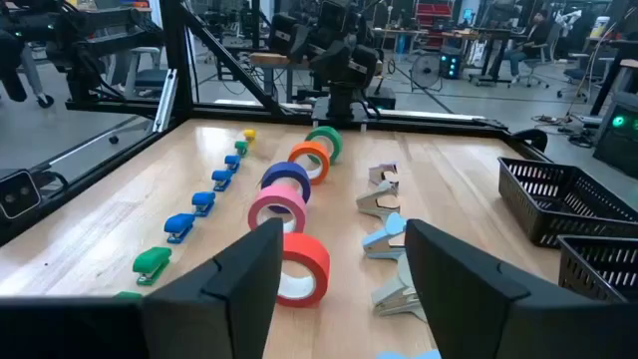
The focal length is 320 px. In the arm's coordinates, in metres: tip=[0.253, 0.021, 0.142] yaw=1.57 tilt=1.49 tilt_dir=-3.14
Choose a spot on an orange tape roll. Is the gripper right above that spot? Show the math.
Orange tape roll: at (302, 290)
Spot straight below the gripper: below the image
Gap right in the image ≈ -0.018 m
Gap up in the image ≈ 0.121 m
Image right, in the arm's axes = (cos(yaw), sin(yaw)) = (cos(1.57), sin(1.57)) = (0.001, 1.000)
Image up, in the arm's axes = (-sin(yaw), cos(yaw)) = (-1.000, 0.001)
Move = gap right · image right + gap up · image up = -0.018 · (0.001, 1.000) + 0.121 · (-1.000, 0.001) = (-0.121, -0.018) m
New position = tip + move = (0.253, 0.021) + (-0.121, -0.018) = (0.132, 0.003) m
Distance to move = √((-0.121)² + (-0.018)²) = 0.122 m
Lined up (within 0.02 m)? 0.122 ≥ 0.02, so no
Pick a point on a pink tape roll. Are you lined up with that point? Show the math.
Pink tape roll: at (280, 194)
Spot straight below the gripper: below the image
Gap right in the image ≈ -0.045 m
Gap up in the image ≈ 0.198 m
Image right, in the arm's axes = (cos(yaw), sin(yaw)) = (cos(1.57), sin(1.57)) = (0.001, 1.000)
Image up, in the arm's axes = (-sin(yaw), cos(yaw)) = (-1.000, 0.001)
Move = gap right · image right + gap up · image up = -0.045 · (0.001, 1.000) + 0.198 · (-1.000, 0.001) = (-0.198, -0.045) m
New position = tip + move = (0.253, 0.021) + (-0.198, -0.045) = (0.055, -0.024) m
Distance to move = √((-0.198)² + (-0.045)²) = 0.203 m
Lined up (within 0.02 m)? 0.203 ≥ 0.02, so no
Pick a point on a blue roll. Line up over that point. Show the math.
Blue roll: at (284, 170)
Spot straight below the gripper: below the image
Gap right in the image ≈ -0.047 m
Gap up in the image ≈ 0.261 m
Image right, in the arm's axes = (cos(yaw), sin(yaw)) = (cos(1.57), sin(1.57)) = (0.001, 1.000)
Image up, in the arm's axes = (-sin(yaw), cos(yaw)) = (-1.000, 0.001)
Move = gap right · image right + gap up · image up = -0.047 · (0.001, 1.000) + 0.261 · (-1.000, 0.001) = (-0.261, -0.047) m
New position = tip + move = (0.253, 0.021) + (-0.261, -0.047) = (-0.008, -0.026) m
Distance to move = √((-0.261)² + (-0.047)²) = 0.265 m
Lined up before the move (within 0.02 m)? 0.265 ≥ 0.02, so no
